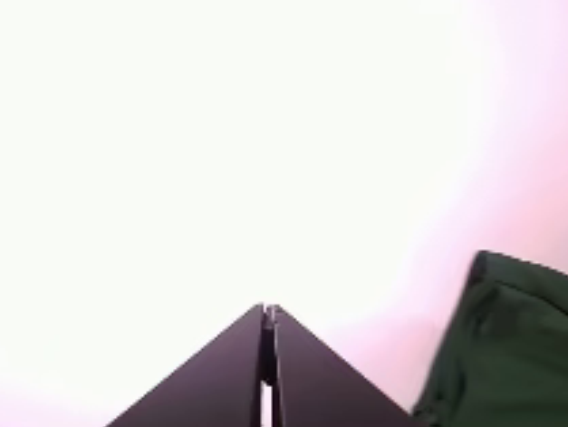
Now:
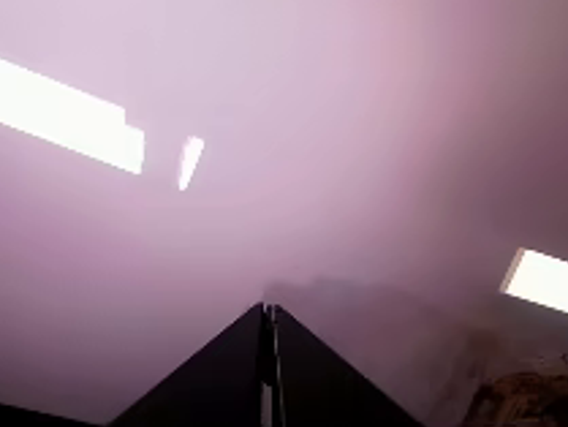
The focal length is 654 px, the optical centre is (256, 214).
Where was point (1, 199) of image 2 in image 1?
out of view
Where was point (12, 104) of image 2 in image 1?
out of view
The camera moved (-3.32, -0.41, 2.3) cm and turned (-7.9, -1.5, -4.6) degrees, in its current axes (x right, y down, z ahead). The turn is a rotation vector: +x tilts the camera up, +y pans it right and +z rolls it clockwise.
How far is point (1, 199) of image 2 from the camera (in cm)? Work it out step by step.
Same point in image 1: out of view, so can't triangulate
Estimated depth ≈ 40.2 cm
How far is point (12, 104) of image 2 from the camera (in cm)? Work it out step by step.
Same point in image 1: out of view, so can't triangulate
Estimated depth ≈ 38.5 cm
